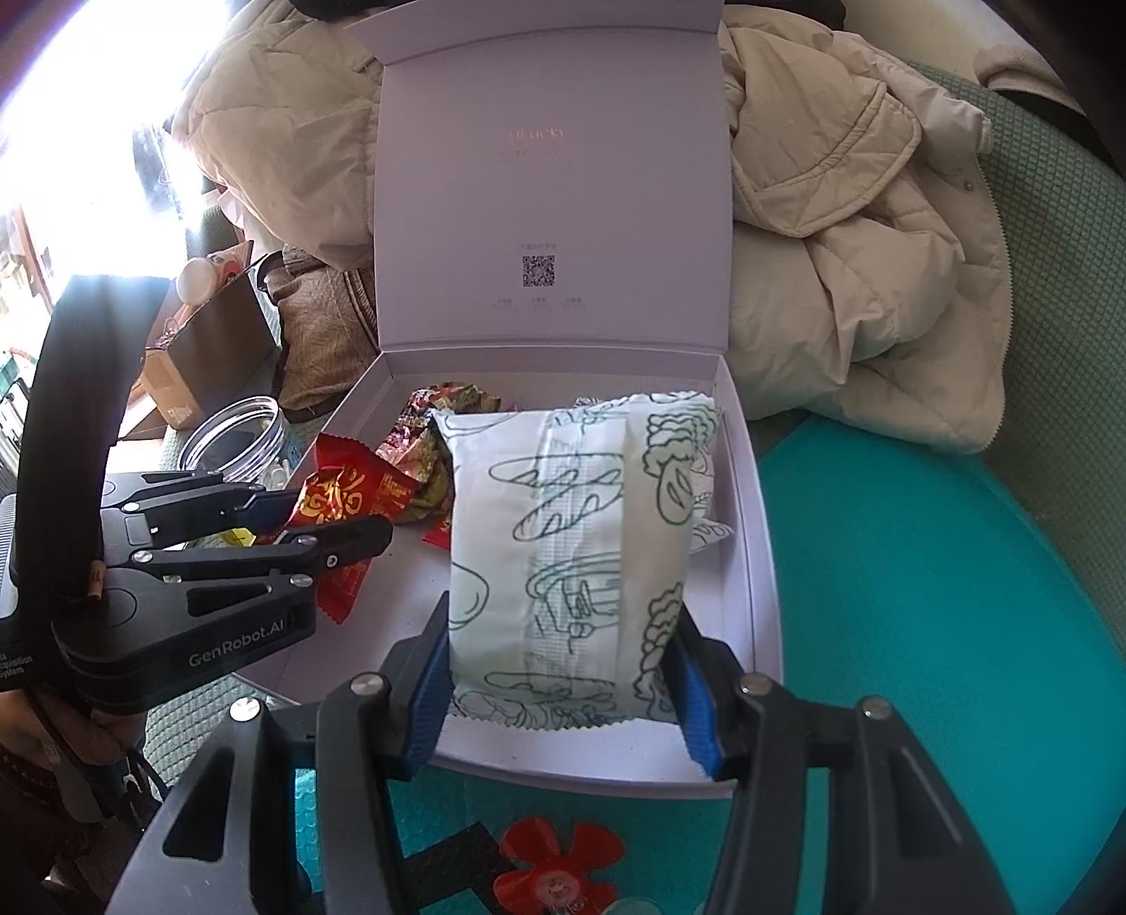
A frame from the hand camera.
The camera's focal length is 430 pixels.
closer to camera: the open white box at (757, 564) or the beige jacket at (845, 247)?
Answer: the open white box
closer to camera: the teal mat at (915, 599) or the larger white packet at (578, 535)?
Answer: the larger white packet
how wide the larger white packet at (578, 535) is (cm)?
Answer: 5 centimeters
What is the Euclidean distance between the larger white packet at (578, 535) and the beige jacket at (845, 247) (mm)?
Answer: 267 millimeters
